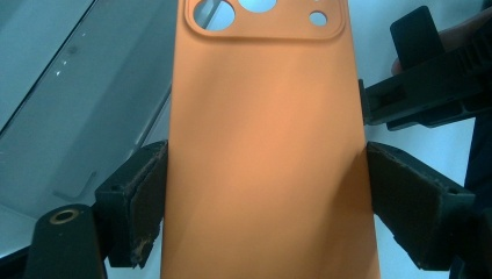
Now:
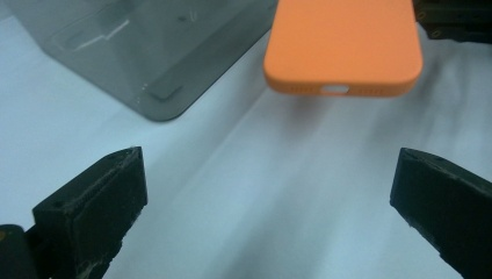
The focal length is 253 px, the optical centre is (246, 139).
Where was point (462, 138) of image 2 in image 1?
hidden
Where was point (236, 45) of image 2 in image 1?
[154, 85]
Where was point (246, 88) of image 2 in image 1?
hidden
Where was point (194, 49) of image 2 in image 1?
[99, 103]
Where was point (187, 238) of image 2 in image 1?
out of view
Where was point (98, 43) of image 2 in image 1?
out of view
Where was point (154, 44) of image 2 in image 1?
[42, 106]
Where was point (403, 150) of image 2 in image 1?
on the gripper
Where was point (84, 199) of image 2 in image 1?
on the gripper
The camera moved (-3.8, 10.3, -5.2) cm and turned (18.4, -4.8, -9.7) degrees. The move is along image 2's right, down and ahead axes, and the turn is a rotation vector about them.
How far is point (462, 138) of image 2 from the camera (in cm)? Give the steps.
In image 1: hidden, so can't triangulate
Depth by eye: about 20.4 cm
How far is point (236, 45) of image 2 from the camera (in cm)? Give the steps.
In image 1: (154, 85)
Lens distortion: small
With the camera's turn undone = (154, 85) rotated by (-18.4, 4.8, 9.7) degrees = (182, 155)
Parallax in y = 155 - 45 = 110 px
Pixels from centre = 155 - 139 = 16 px
Depth = (focal length * move down - pixels from centre * move ahead) / parallax = (253 * 10.3 - 16 * (-5.2)) / 110 = (2605.9 - (-83.2)) / 110 = 2689.1 / 110 = 24.4 cm
